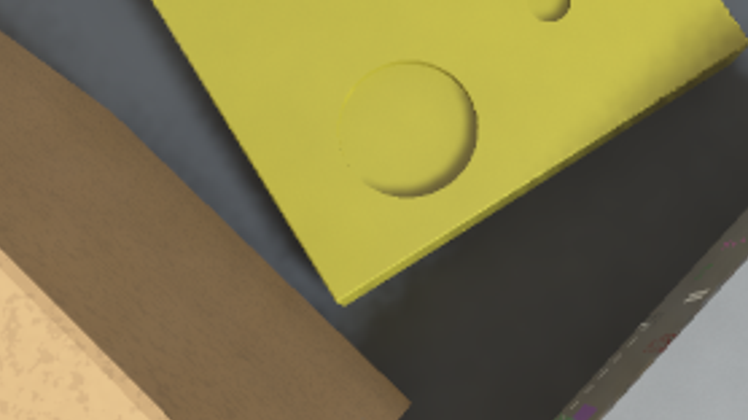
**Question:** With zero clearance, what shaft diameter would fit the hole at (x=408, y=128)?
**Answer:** 0.039 metres

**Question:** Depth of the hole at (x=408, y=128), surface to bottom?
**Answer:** 0.004 metres

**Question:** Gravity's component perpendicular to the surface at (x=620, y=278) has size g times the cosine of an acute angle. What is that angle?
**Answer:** 0°

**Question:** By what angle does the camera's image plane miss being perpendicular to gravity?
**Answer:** 9°

